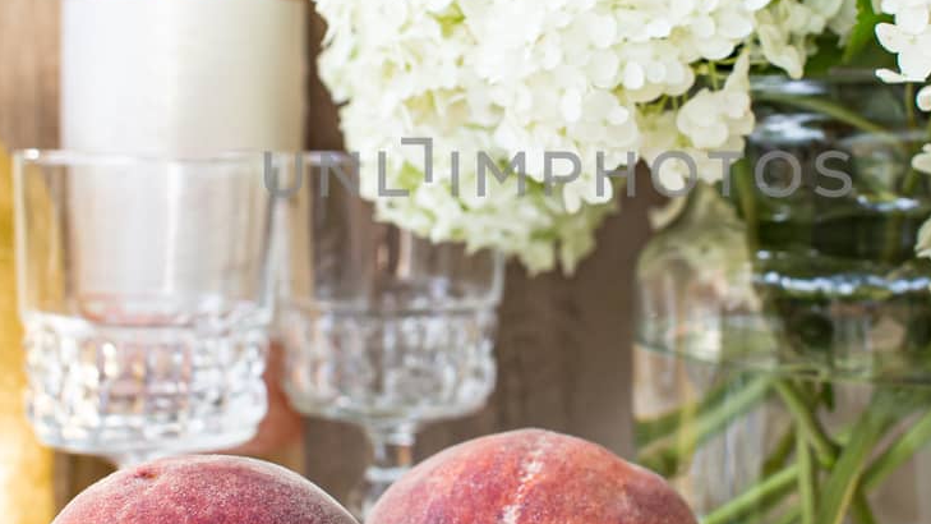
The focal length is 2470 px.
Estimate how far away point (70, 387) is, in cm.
69.7
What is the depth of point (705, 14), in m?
0.580
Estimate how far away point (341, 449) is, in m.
0.824
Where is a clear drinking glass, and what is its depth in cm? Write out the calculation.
Position in the image: (381, 317)
Opposite edges: (310, 154), (413, 453)
Apparent span = sqrt((413 - 310)^2 + (453 - 154)^2) = 316 px
True span ≈ 9.4 cm
Depth = focal length * true span / apparent span = 2470 * 9.4 / 316 = 73.5 cm
